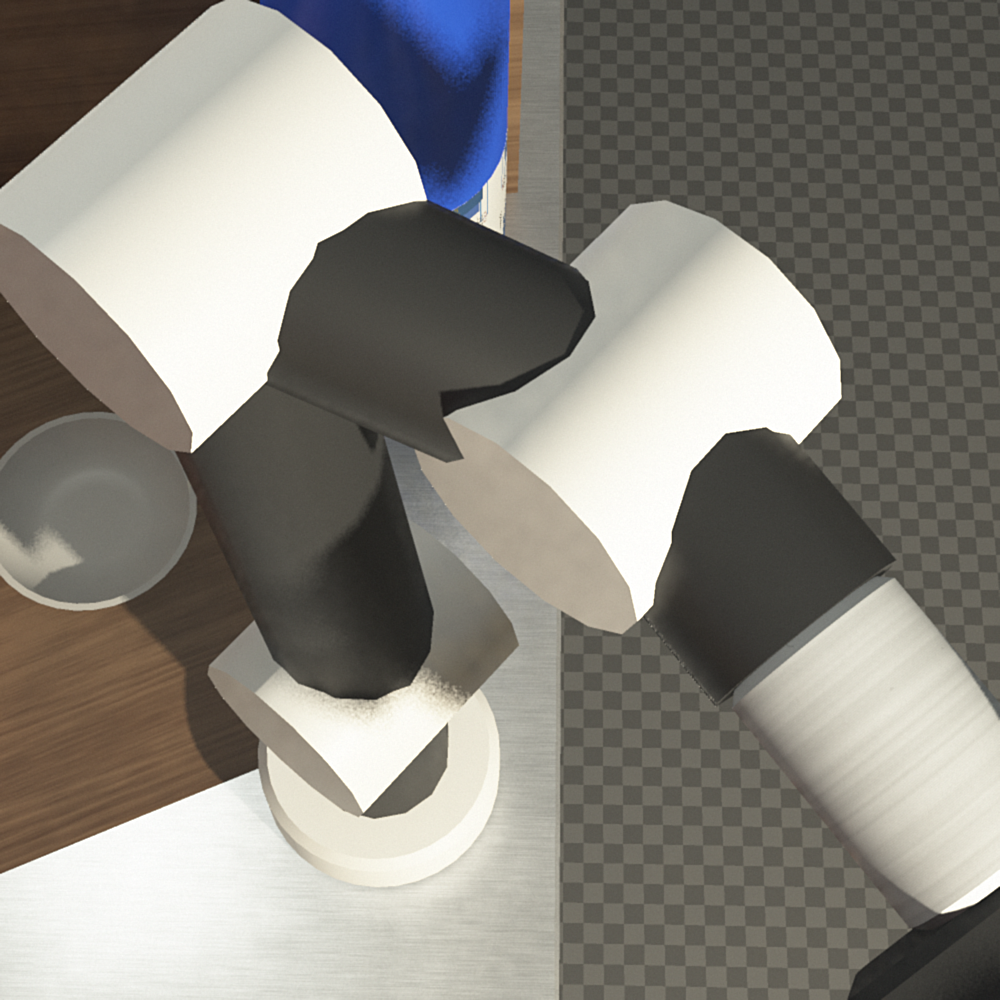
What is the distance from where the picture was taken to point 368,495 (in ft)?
1.860

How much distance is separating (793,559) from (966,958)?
9.9 cm

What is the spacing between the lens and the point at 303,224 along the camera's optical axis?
1.491ft

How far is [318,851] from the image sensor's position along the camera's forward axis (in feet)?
2.585

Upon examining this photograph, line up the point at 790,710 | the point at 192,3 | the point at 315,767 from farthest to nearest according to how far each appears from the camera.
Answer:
the point at 192,3, the point at 315,767, the point at 790,710

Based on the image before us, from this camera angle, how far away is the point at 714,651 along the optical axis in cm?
47.3

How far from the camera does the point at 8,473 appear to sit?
2.845ft

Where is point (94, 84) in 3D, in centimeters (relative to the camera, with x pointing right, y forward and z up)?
(-16.7, 82.5, 17.1)

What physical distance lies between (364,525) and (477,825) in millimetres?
262

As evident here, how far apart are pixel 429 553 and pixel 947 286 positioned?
119.9 cm

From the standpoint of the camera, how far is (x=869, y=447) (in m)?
1.718

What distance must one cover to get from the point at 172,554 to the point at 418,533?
20.4cm

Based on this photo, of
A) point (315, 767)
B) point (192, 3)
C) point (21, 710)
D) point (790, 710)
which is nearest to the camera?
point (790, 710)

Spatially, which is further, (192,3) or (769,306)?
(192,3)

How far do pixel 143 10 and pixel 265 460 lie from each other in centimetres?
32.8

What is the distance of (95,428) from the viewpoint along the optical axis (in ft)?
2.878

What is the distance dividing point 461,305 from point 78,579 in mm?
440

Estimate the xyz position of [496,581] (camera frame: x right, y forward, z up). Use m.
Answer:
(-0.002, 0.869, -0.035)

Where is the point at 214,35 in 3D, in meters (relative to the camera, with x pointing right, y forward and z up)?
(-0.066, 0.463, 0.107)

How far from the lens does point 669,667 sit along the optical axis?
163.7cm

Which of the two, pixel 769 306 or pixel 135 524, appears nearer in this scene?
pixel 769 306

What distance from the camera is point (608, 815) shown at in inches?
62.51

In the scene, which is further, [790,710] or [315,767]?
[315,767]
